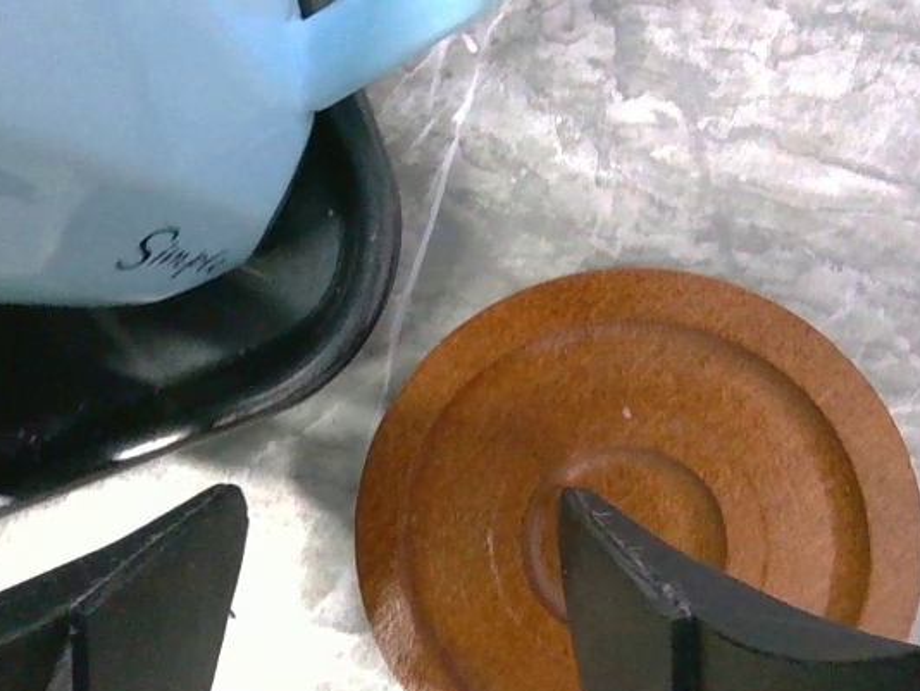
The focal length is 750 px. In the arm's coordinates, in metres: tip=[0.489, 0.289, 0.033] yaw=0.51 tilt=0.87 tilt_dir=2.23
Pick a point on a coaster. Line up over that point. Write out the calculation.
Coaster: pixel (641, 386)
Going straight down, the gripper lands at: (403, 502)
Error right in the picture ≈ 0.048 m
Error up in the picture ≈ 0.024 m
Picture right, in the arm's axes = (cos(yaw), sin(yaw)) = (cos(0.51), sin(0.51)) = (0.873, 0.488)
Picture up, in the arm's axes = (-sin(yaw), cos(yaw)) = (-0.488, 0.873)
Move = error right * picture right + error up * picture up = 0.048 * (0.873, 0.488) + 0.024 * (-0.488, 0.873) = (0.030, 0.044) m
New position = tip + move = (0.489, 0.289) + (0.030, 0.044) = (0.519, 0.333) m
Length of the move = sqrt(0.030^2 + 0.044^2) = 0.053 m
Lined up before moving (within 0.02 m)? 0.053 >= 0.02, so no
